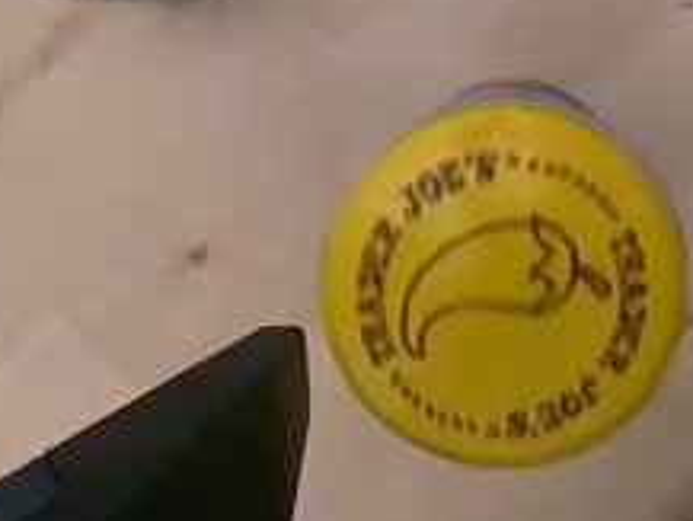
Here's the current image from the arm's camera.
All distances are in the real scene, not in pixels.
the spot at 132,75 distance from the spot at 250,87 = 3 centimeters
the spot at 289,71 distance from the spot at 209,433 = 17 centimeters
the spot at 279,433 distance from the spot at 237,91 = 16 centimeters
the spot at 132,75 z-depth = 25 centimeters
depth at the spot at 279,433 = 10 centimeters
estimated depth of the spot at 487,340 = 13 centimeters
